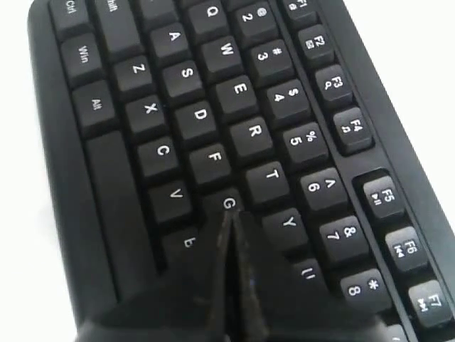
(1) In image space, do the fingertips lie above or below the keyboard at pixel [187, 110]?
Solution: below
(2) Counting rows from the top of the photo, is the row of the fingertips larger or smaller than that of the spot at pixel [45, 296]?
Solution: smaller
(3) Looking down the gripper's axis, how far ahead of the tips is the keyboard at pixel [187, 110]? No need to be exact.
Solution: about 38 mm
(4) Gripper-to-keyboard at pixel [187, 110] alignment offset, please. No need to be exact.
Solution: 17 mm to the left / 42 mm up
